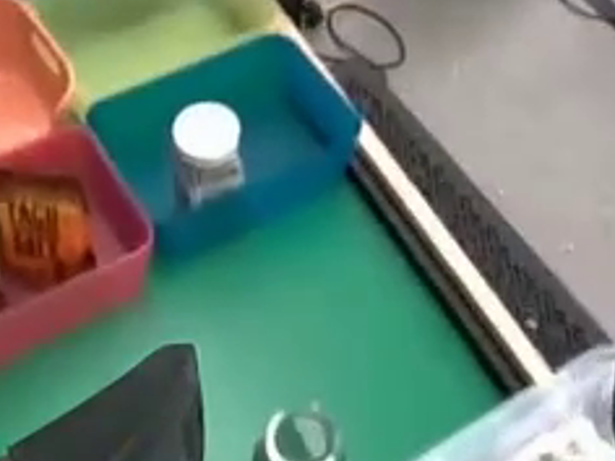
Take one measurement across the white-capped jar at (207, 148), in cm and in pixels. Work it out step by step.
Actual span ~ 6.4 cm
Edge pixels: (205, 102), (210, 196)
Span in pixels = sqrt((210 - 205)**2 + (196 - 102)**2) = 94 px
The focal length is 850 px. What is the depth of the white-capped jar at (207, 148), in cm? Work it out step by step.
Distance from the camera = focal length * actual span / span in pixels = 850 * 6.4 / 94 = 57.9 cm
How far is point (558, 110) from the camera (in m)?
1.987
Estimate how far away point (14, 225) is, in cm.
55.7
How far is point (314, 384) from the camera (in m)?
0.599
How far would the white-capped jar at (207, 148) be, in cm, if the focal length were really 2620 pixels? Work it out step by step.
Distance from the camera = focal length * actual span / span in pixels = 2620 * 6.4 / 94 = 178.4 cm
